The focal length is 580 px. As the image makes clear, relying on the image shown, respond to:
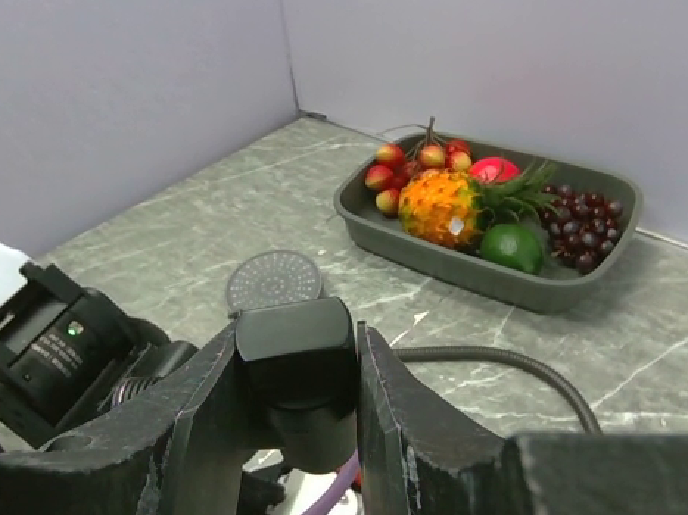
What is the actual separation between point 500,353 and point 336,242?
282 mm

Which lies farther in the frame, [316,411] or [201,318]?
[201,318]

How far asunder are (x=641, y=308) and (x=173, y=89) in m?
0.750

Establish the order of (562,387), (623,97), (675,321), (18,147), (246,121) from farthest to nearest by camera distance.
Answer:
(246,121), (18,147), (623,97), (675,321), (562,387)

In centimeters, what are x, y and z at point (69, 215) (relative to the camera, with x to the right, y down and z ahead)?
(-42.8, -6.5, 88.5)

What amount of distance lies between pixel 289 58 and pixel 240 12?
0.468ft

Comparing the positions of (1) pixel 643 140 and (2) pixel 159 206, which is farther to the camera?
(2) pixel 159 206

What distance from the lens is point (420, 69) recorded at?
0.906m

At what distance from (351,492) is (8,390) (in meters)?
0.192

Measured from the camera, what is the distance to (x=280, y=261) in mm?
733

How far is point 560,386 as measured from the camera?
58.4 centimetres

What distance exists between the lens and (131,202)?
95.5 cm

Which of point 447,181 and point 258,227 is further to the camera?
point 258,227

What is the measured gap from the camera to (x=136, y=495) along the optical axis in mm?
59

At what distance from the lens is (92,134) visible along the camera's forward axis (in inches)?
33.94

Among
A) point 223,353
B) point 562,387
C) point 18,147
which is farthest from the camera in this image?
point 18,147

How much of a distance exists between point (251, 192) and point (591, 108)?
50.2 centimetres

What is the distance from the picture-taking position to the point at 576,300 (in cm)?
64.8

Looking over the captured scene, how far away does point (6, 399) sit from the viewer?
0.947ft

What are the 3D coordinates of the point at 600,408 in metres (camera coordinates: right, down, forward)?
(0.248, 0.146, 0.565)

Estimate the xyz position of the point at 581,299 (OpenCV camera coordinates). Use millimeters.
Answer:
(264, 47, 653)

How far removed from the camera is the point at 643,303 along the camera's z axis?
668 mm

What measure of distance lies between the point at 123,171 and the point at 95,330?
671 mm
